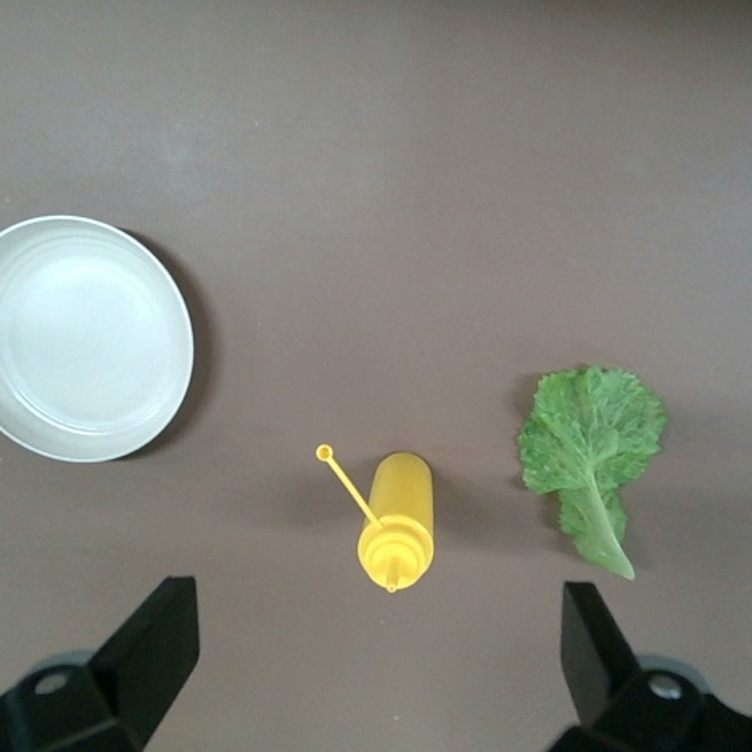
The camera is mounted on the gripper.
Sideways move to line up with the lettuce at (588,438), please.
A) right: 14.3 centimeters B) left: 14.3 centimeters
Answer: A
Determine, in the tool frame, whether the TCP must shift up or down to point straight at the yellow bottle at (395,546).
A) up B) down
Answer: B
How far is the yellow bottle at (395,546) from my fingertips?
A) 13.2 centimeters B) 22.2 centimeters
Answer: B
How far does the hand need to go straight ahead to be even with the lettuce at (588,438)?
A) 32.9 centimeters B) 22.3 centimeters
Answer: A
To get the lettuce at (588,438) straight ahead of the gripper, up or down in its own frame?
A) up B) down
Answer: B
